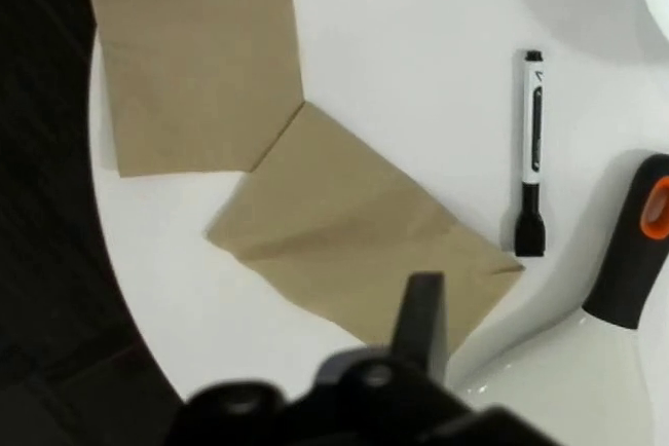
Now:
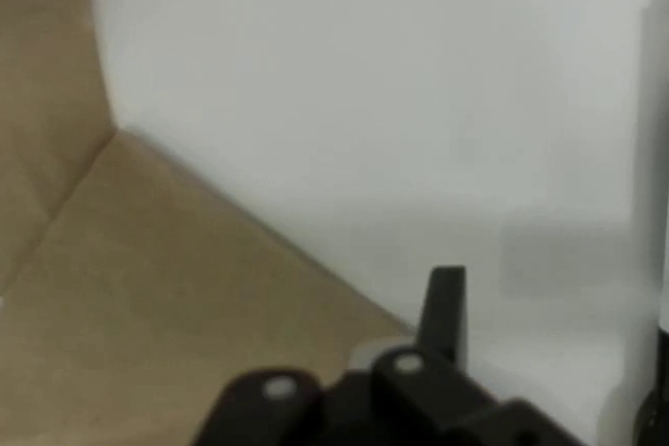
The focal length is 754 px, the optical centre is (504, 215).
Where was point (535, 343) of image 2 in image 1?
[472, 191]
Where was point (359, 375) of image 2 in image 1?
on the gripper
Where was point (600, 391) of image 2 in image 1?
[499, 211]
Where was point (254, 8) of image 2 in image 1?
[362, 54]
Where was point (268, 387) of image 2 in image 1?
on the gripper
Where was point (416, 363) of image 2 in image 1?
on the gripper
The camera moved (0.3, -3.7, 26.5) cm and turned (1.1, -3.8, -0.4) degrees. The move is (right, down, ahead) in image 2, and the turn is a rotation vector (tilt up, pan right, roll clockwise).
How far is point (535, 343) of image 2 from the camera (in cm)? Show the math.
In image 1: (472, 191)
Lens distortion: small
With the camera's turn undone = (472, 191) rotated by (-1.1, 3.8, 0.4) degrees = (522, 205)
Parallax in y = 205 − 343 = -138 px
Pixels from centre = 205 − 215 = -10 px
Depth = (focal length × move down − pixels from centre × move ahead) / parallax = (754 × (-3.7) − (-10) × 26.5) / (-138) = (-2789.8 − (-265)) / (-138) = -2524.8 / (-138) = 18.3 cm
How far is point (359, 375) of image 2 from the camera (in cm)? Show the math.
In image 1: it moves with the camera, so can't triangulate
Depth ≈ 12.3 cm
